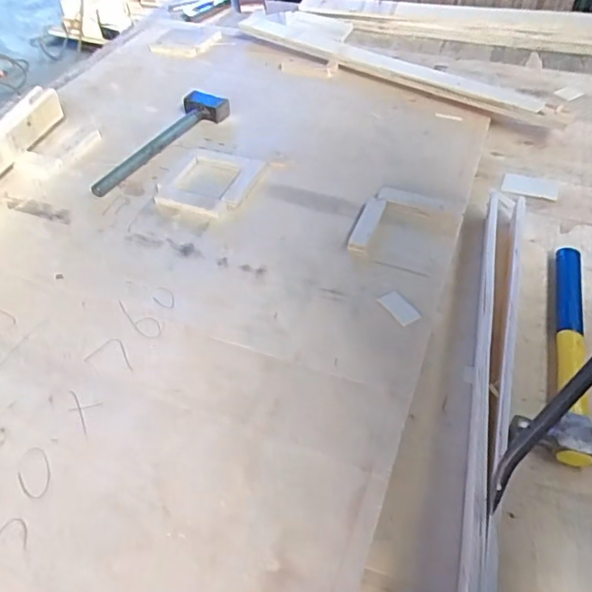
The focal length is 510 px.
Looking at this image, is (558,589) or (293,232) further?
(293,232)

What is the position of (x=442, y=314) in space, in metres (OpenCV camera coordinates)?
(0.193, 0.025, 0.665)

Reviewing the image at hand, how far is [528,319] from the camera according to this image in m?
0.69

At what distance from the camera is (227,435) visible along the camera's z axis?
0.53 metres

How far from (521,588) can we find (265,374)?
12.71 inches

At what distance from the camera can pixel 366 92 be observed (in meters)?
1.03

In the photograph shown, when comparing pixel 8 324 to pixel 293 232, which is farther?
pixel 293 232

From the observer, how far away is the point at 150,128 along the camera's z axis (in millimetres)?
950

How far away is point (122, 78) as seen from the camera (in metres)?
1.07

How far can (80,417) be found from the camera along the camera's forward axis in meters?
0.55

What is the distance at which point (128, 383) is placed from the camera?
57.2cm

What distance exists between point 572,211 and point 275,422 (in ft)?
2.00

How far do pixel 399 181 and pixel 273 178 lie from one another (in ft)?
0.68

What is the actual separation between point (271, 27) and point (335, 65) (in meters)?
0.25

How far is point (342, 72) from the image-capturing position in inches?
42.32

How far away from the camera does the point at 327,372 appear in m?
0.58

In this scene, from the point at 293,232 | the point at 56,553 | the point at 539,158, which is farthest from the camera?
the point at 539,158

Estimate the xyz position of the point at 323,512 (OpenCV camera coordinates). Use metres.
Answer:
(0.026, 0.205, 0.478)

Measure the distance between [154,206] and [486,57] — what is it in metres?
0.90

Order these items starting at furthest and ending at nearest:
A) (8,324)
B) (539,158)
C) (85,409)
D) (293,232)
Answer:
(539,158)
(293,232)
(8,324)
(85,409)

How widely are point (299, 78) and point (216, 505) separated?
88.7 cm

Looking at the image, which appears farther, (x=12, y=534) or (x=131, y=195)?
(x=131, y=195)

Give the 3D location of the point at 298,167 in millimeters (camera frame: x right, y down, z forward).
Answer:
(4, -219, 859)
